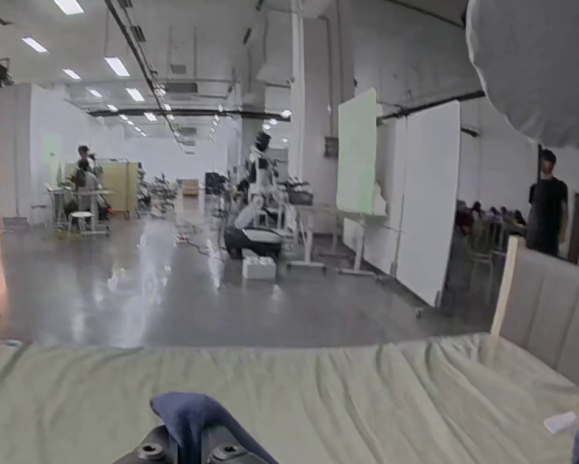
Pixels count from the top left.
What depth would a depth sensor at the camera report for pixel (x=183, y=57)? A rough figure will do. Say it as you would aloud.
seven hundred forty-eight centimetres
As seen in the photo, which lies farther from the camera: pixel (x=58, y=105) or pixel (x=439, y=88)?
pixel (x=439, y=88)
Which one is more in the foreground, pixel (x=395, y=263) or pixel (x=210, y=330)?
pixel (x=210, y=330)
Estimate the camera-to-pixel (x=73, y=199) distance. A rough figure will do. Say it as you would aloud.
five hundred seven centimetres
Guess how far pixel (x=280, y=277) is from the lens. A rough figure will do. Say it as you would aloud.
three hundred sixty-seven centimetres
